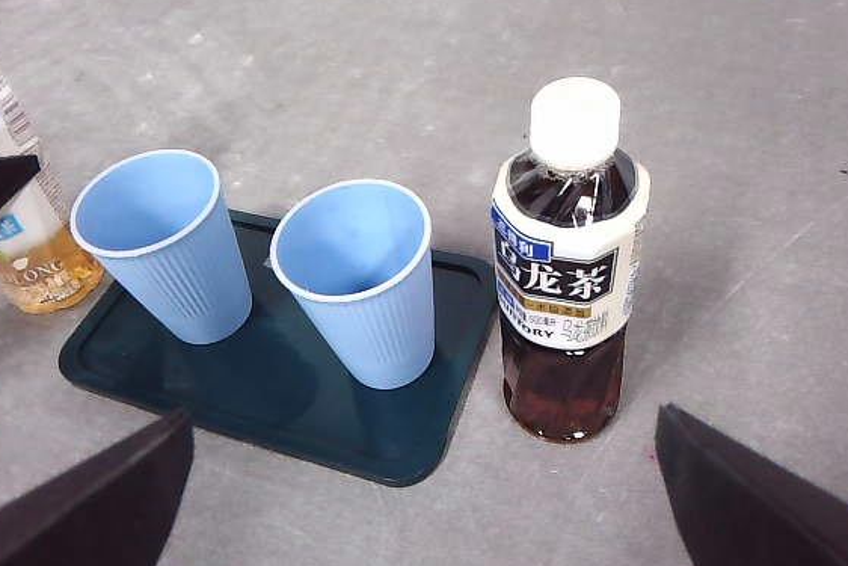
Q1. From the camera's view, which side of the ribbed blue plastic cup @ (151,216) should you push, right or left, to slide it toward the bottle @ (571,196)?
A1. left

Q2. Would the bottle @ (571,196) need a longer hook than the ribbed blue plastic cup to pull it in to the camera?
A2. no

Q3. If someone at the camera is told to take the rightmost of the two, which do they pick, the bottle @ (571,196) or the ribbed blue plastic cup?
A3. the bottle

